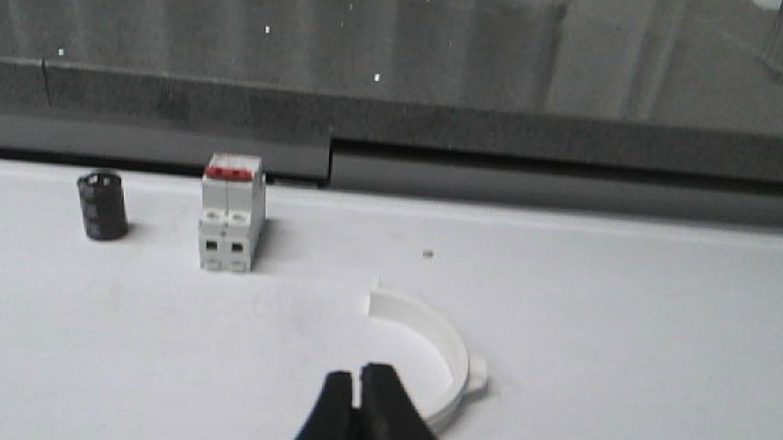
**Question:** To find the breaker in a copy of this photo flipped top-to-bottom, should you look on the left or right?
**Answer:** Left.

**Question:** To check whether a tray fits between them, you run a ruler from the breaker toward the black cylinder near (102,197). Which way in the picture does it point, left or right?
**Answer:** Left.

